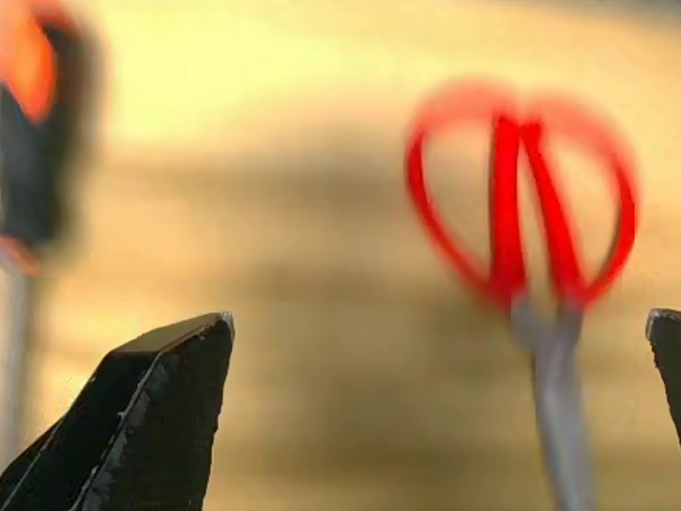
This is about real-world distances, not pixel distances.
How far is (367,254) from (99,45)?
0.110 m

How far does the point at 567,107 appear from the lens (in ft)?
0.776

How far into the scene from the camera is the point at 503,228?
0.205 m

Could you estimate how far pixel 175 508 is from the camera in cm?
7.7

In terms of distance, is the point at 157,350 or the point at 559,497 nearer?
the point at 157,350

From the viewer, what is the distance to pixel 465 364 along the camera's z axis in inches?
7.12

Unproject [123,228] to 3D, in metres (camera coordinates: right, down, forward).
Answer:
(-0.061, -0.008, 0.179)

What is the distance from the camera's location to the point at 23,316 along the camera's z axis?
0.539ft

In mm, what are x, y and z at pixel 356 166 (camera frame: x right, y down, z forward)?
(6, -29, 204)

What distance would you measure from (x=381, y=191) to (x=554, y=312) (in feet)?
0.228

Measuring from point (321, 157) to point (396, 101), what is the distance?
39 mm

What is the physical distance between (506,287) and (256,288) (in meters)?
0.080

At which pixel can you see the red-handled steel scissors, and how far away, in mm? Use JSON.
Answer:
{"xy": [534, 254], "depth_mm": 204}

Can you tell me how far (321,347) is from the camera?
17.6cm

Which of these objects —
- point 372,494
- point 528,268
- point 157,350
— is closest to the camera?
point 157,350

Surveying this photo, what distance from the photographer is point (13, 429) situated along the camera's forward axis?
0.501 ft

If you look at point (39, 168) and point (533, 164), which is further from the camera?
point (533, 164)

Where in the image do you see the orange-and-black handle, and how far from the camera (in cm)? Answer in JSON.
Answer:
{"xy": [28, 161], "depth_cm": 18.2}

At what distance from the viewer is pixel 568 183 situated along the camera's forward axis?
220mm
